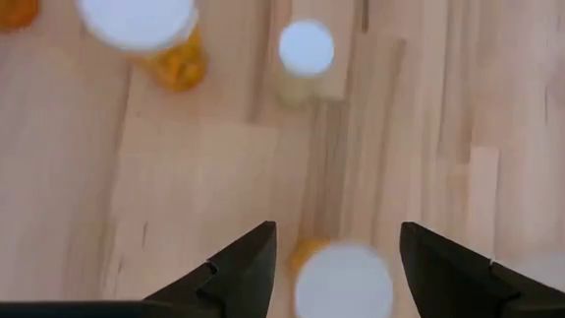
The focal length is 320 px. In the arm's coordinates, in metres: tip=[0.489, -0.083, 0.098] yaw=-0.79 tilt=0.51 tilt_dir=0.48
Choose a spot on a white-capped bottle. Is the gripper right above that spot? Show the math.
White-capped bottle: at (343, 296)
Spot straight below the gripper: (304, 227)
Offset right in the image ≈ 0.009 m
Offset up in the image ≈ -0.029 m
Image right, in the arm's axes = (cos(yaw), sin(yaw)) = (cos(-0.79), sin(-0.79)) = (0.704, -0.710)
Image up, in the arm's axes = (-sin(yaw), cos(yaw)) = (0.710, 0.704)
Move = offset right × image right + offset up × image up = 0.009 × (0.704, -0.710) + (-0.029) × (0.710, 0.704) = (-0.014, -0.027) m
Target = tip + move = (0.489, -0.083) + (-0.014, -0.027) = (0.475, -0.110) m
Distance to move = √((-0.014)² + (-0.027)²) = 0.030 m
Lined up (within 0.02 m)? 0.030 ≥ 0.02, so no
